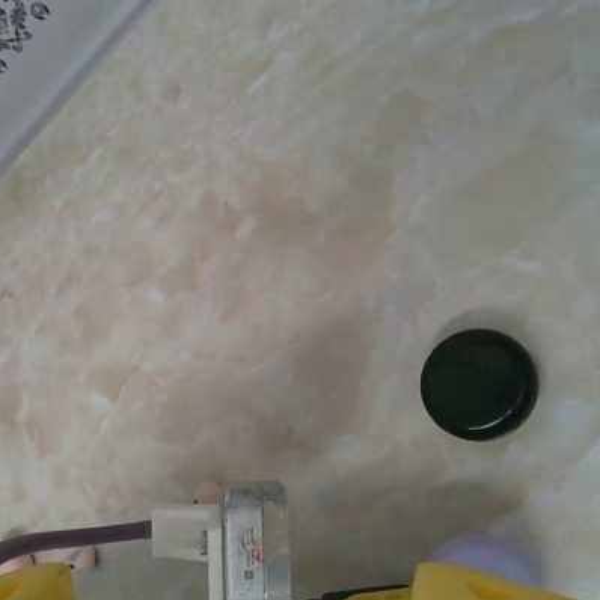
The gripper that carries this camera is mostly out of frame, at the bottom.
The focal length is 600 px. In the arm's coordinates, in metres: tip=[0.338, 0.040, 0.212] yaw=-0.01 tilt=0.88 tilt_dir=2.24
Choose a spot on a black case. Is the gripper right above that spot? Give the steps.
Black case: pixel (480, 385)
Going straight down, the gripper lands at: (526, 520)
Error right in the picture ≈ -0.010 m
Error up in the picture ≈ 0.057 m
Picture right, in the arm's axes = (cos(yaw), sin(yaw)) = (cos(-0.01), sin(-0.01)) = (1.000, -0.010)
Picture up, in the arm's axes = (-sin(yaw), cos(yaw)) = (0.010, 1.000)
Move = error right × picture right + error up × picture up = -0.010 × (1.000, -0.010) + 0.057 × (0.010, 1.000) = (-0.009, 0.057) m
Goal = tip + move = (0.338, 0.040) + (-0.009, 0.057) = (0.329, 0.097) m
Distance to move = √((-0.009)² + 0.057²) = 0.058 m
Lined up (within 0.02 m)? 0.058 ≥ 0.02, so no
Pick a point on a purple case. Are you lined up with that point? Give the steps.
Purple case: pixel (486, 555)
Going straight down, the gripper lands at: (526, 520)
Error right in the picture ≈ -0.013 m
Error up in the picture ≈ -0.013 m
Picture right, in the arm's axes = (cos(yaw), sin(yaw)) = (cos(-0.01), sin(-0.01)) = (1.000, -0.010)
Picture up, in the arm's axes = (-sin(yaw), cos(yaw)) = (0.010, 1.000)
Move = error right × picture right + error up × picture up = -0.013 × (1.000, -0.010) + (-0.013) × (0.010, 1.000) = (-0.013, -0.013) m
Goal = tip + move = (0.338, 0.040) + (-0.013, -0.013) = (0.325, 0.027) m
Distance to move = √((-0.013)² + (-0.013)²) = 0.018 m
Lined up (within 0.02 m)? 0.018 < 0.02, so yes
